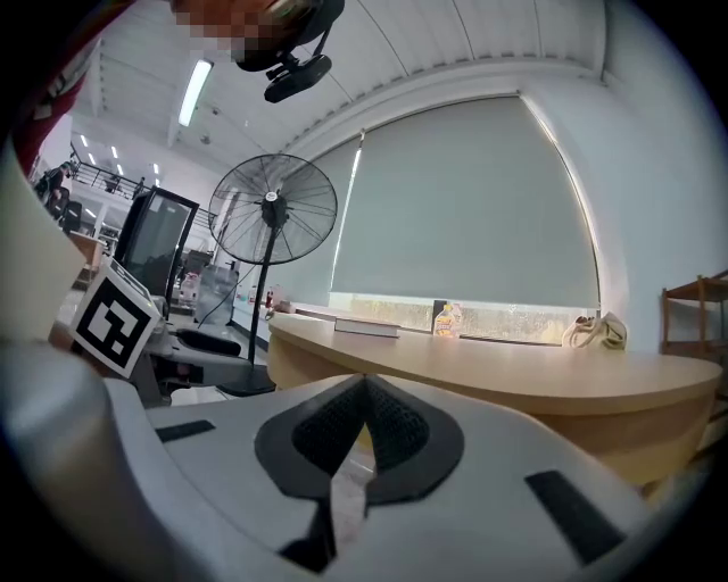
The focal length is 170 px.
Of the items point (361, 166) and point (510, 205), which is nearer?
point (510, 205)

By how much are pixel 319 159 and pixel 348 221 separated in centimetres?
147.3

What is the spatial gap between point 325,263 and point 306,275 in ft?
0.89

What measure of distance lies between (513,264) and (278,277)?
2.15 m

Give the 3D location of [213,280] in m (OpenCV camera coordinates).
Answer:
(-2.109, -0.121, 1.859)

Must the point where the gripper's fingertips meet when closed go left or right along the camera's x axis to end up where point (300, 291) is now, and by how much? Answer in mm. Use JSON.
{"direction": "left", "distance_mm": 646}

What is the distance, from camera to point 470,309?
0.93 metres

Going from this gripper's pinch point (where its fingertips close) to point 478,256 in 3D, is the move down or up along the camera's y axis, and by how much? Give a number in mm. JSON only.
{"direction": "up", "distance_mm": 234}

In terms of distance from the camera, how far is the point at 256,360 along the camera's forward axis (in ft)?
3.87

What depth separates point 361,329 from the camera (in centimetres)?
40.4

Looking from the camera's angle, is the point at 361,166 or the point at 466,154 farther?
the point at 361,166

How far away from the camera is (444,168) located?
1.03 meters

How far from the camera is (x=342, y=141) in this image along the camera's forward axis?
1.81 m

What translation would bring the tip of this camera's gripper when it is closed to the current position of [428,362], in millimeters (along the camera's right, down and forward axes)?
(82, 39, 94)

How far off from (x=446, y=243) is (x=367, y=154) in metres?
1.34

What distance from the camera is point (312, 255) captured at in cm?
160.1

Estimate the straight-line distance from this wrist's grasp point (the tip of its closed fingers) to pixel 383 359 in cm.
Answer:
9.6

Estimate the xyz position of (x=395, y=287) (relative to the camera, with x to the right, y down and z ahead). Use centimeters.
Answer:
(17.0, -1.3, 107.7)

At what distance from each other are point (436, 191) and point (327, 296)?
1.14 meters

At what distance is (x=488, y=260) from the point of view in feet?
2.67

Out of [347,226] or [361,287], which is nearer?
[361,287]

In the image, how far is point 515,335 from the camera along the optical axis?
0.77 meters

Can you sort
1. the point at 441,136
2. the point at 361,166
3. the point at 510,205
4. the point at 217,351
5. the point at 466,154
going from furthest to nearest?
the point at 361,166 > the point at 441,136 > the point at 466,154 > the point at 510,205 > the point at 217,351

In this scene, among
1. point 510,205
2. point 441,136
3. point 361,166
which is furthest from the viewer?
point 361,166

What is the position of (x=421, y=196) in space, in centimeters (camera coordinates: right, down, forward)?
(37.3, -65.8, 109.5)

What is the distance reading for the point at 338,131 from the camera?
170.3cm

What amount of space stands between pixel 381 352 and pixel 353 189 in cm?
163.8
